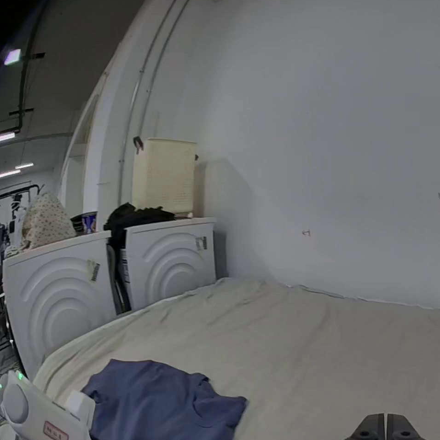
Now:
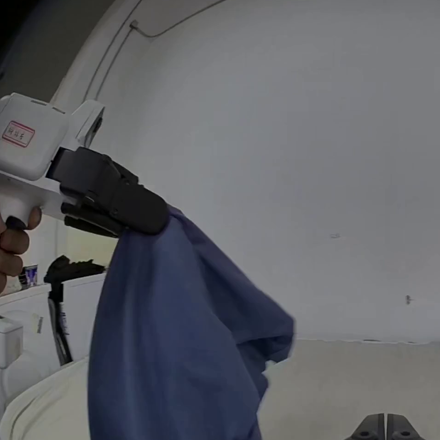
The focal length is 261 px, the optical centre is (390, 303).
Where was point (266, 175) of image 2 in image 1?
[365, 124]
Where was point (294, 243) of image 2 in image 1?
[396, 199]
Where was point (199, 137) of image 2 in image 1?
[285, 85]
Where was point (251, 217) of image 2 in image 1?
[347, 167]
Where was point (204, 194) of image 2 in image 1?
[292, 142]
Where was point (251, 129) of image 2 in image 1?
[347, 77]
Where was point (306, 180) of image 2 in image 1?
[412, 132]
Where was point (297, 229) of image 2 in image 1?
[400, 184]
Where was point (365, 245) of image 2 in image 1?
out of view
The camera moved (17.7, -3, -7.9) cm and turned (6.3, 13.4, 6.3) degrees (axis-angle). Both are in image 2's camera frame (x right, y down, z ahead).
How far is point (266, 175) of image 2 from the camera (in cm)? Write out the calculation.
In image 1: (365, 124)
Lens distortion: too large to triangulate
Estimated depth ~ 106.2 cm
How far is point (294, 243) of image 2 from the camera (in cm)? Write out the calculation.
In image 1: (396, 199)
Lens distortion: too large to triangulate
Estimated depth ~ 112.2 cm
